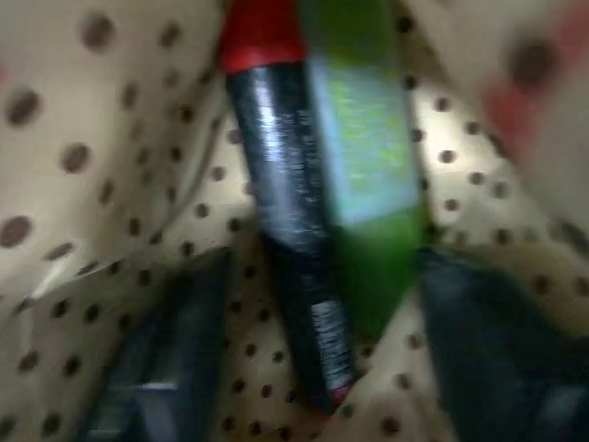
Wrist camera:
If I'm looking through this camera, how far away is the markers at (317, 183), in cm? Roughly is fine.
9
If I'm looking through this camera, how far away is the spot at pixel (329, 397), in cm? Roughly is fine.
10
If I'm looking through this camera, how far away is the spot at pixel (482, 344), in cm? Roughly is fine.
7
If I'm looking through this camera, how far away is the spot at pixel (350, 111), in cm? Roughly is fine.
9
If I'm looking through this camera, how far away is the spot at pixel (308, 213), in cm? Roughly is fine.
9
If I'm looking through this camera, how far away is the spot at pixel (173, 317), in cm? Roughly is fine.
7
